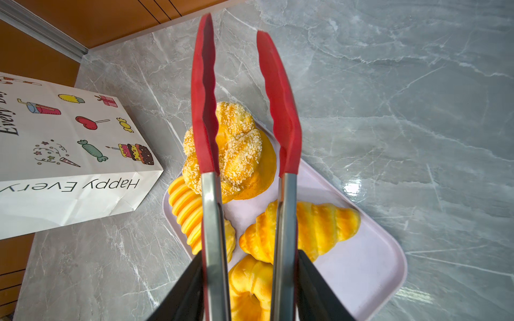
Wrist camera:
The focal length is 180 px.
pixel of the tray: (361, 264)
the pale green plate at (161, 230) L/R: No pale green plate in this image
